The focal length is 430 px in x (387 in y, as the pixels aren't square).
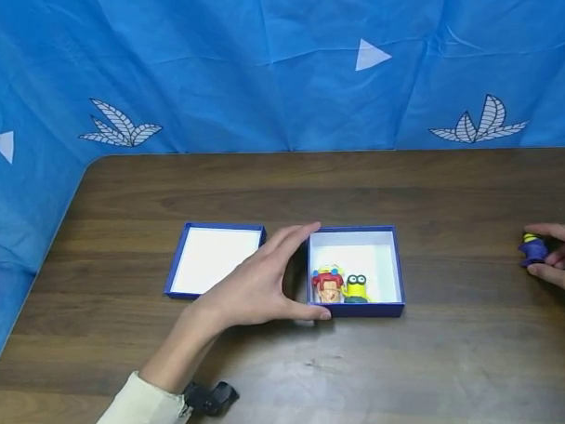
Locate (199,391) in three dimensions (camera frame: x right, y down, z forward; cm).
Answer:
(-9.2, 22.1, 50.0)

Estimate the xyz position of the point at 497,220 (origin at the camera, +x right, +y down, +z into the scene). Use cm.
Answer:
(31.1, 1.3, 61.4)

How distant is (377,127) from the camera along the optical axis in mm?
675

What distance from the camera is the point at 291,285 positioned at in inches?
23.86

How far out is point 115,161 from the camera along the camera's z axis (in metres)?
0.783

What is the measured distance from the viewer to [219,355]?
0.571m

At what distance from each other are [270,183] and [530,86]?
1.337 ft

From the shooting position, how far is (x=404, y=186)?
2.211 ft

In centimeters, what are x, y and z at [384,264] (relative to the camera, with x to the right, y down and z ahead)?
(14.2, 7.9, 60.2)

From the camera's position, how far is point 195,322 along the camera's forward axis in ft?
1.588

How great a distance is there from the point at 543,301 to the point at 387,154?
32.5 cm

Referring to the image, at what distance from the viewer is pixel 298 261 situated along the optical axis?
62.2cm

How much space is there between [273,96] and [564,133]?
452mm

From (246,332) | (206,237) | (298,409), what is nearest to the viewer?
(298,409)

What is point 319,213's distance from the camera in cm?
66.6

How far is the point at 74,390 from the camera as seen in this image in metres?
0.570

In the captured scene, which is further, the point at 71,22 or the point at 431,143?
the point at 431,143

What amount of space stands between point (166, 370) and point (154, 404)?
35 mm

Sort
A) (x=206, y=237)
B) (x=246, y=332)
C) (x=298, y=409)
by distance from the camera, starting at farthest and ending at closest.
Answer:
(x=206, y=237)
(x=246, y=332)
(x=298, y=409)

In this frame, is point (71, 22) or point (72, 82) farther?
point (72, 82)

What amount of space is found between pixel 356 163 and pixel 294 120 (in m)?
0.132

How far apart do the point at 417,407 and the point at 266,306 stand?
0.212 metres

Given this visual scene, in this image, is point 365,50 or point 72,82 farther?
point 72,82
